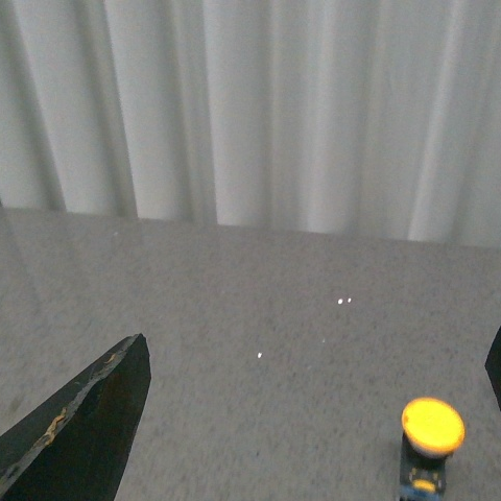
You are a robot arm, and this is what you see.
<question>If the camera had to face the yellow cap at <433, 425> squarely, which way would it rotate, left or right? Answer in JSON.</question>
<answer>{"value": "right"}</answer>
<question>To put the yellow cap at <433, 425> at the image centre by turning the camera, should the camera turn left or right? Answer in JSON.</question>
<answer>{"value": "right"}</answer>
